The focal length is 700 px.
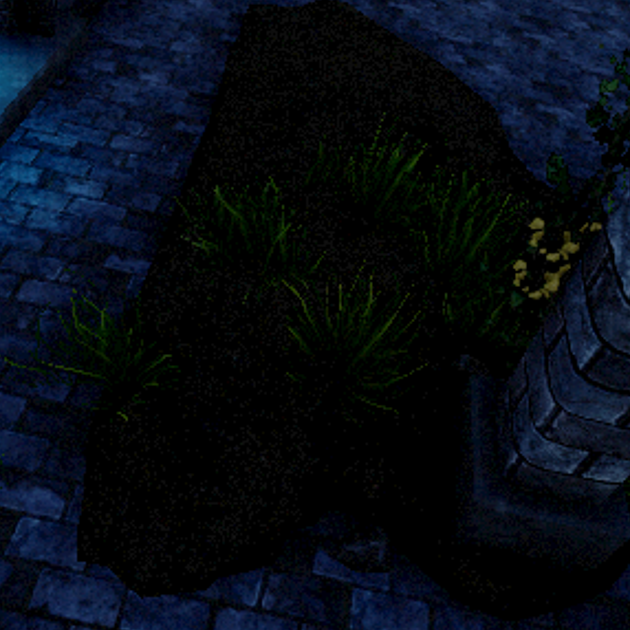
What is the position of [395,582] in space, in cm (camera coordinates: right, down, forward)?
(36, 117, 337)

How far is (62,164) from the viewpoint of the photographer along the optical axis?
187 inches

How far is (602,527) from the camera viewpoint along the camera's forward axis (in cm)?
316

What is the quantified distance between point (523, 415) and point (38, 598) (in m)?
2.14

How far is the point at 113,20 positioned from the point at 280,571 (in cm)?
499

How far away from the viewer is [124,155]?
194 inches

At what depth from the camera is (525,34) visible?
7328 millimetres

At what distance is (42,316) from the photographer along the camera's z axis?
3.94 m

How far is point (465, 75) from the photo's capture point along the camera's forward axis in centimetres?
650

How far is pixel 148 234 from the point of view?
4.47 m

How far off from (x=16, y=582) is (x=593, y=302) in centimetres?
256

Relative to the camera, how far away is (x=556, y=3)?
26.3 feet

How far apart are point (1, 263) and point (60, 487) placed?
1488 mm

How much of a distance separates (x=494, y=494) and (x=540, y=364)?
2.04 feet

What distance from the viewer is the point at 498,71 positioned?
6672mm

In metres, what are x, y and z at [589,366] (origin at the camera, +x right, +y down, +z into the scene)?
(0.97, 0.16, 2.55)

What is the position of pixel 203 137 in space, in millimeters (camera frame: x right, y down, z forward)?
(-845, -1365, 5191)

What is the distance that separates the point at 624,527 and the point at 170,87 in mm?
4435
